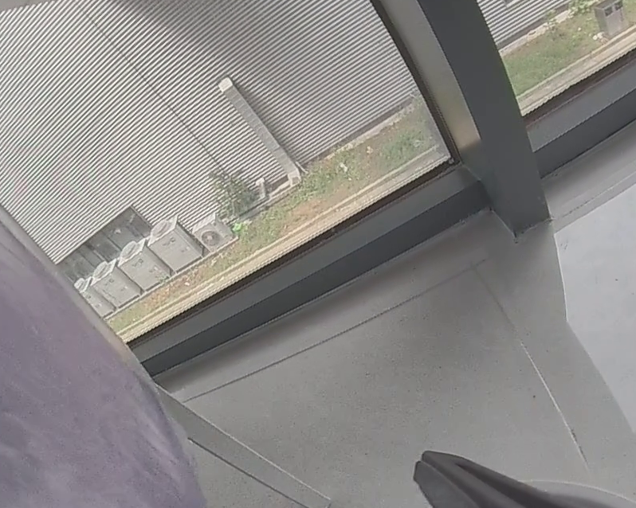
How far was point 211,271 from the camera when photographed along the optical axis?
802 millimetres

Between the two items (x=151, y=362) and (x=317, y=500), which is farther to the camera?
(x=151, y=362)

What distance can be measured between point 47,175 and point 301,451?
63.4 centimetres

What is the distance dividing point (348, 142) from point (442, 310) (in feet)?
0.996

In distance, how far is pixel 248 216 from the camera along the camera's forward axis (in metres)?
0.740

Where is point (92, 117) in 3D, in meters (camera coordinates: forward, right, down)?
(0.587, -0.359, -0.228)

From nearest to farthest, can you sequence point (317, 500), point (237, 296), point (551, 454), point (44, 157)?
point (551, 454) < point (317, 500) < point (44, 157) < point (237, 296)

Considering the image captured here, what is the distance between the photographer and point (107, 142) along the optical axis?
2.024ft

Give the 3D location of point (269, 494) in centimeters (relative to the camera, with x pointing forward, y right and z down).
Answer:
(54.2, -5.6, 34.5)

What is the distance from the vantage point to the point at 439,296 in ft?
2.079

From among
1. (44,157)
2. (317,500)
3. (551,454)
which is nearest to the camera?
(551,454)

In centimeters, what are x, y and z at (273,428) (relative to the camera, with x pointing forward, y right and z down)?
(61.9, -6.1, 27.3)

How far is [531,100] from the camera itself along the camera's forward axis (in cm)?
67.2

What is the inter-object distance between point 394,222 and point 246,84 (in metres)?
0.327

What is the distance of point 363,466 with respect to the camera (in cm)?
51.0

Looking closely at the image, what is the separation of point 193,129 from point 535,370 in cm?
59.5

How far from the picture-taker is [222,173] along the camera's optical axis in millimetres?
686

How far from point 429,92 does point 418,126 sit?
0.066 m

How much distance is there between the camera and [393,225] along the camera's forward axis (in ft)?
2.301

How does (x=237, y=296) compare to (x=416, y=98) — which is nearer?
(x=416, y=98)

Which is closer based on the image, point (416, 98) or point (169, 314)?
point (416, 98)

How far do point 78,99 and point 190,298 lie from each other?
45.3 centimetres

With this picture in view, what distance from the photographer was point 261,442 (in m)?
0.613
